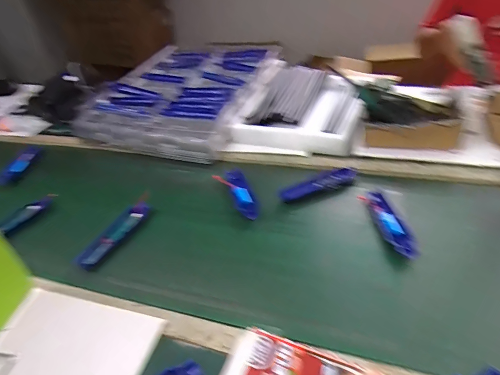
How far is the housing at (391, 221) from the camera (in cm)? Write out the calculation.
Opposite edges: (366, 192), (414, 258)
Actual span ≈ 14.1 cm
Apparent span = √((414 − 366)² + (258 − 192)²) = 82 px
Focal length ≈ 350 px
Distance = focal length × actual span / apparent span = 350 × 14.1 / 82 = 60.2 cm
